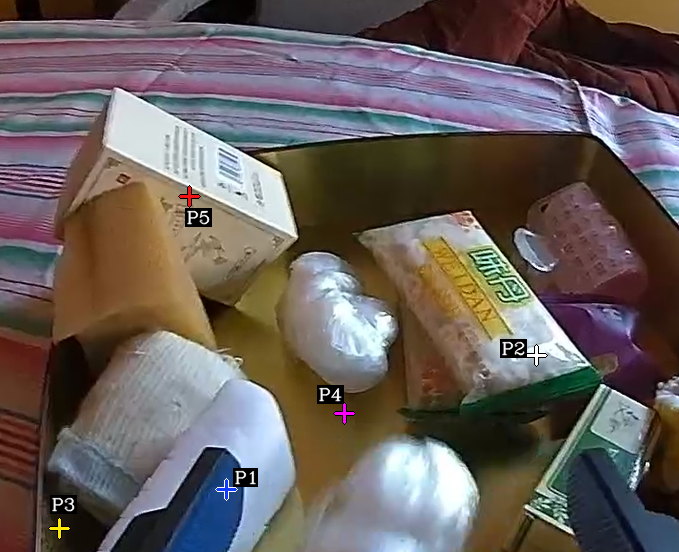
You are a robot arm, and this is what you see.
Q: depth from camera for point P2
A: 0.212 metres
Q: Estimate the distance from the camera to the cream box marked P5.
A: 0.228 metres
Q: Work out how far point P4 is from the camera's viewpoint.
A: 0.237 metres
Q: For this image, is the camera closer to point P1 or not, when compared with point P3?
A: yes
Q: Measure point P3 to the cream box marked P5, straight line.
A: 0.133 metres
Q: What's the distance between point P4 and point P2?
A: 0.081 metres
